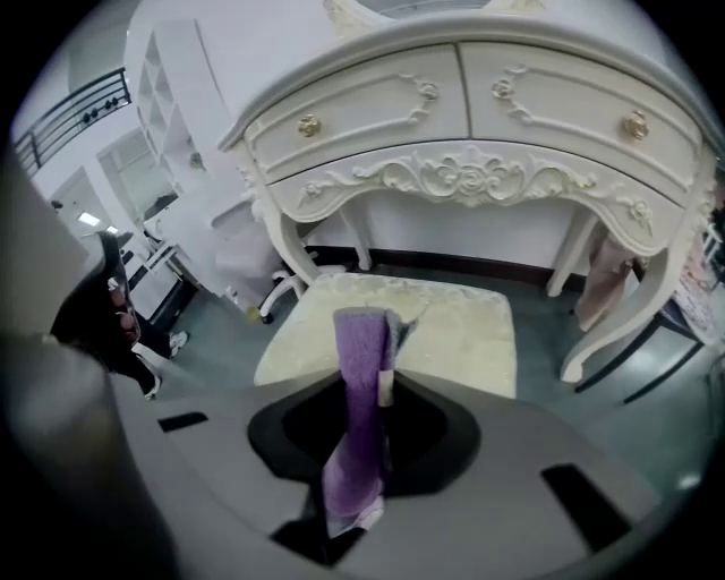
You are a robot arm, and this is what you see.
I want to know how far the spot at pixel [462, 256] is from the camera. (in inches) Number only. 28.3
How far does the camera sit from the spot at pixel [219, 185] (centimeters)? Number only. 64.4
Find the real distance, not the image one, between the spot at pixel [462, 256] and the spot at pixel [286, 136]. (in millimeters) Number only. 774
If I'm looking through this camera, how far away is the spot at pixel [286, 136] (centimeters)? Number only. 20.2
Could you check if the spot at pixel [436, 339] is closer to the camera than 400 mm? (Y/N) Y
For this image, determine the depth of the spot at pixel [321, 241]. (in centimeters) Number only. 104.9
